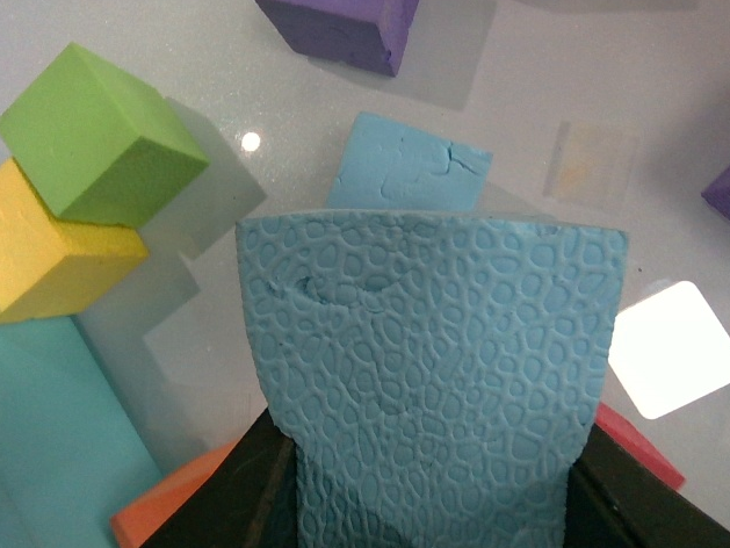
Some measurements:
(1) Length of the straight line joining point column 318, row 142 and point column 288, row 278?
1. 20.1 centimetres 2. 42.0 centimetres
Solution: 1
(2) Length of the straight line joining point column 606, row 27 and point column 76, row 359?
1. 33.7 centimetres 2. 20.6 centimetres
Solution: 1
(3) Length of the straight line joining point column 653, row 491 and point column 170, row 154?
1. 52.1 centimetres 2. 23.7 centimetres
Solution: 2
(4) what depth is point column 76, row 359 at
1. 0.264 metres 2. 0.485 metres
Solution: 1
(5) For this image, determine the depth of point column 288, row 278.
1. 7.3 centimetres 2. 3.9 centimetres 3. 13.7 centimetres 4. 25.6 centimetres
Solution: 1
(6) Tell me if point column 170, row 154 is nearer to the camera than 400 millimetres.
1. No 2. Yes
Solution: 2
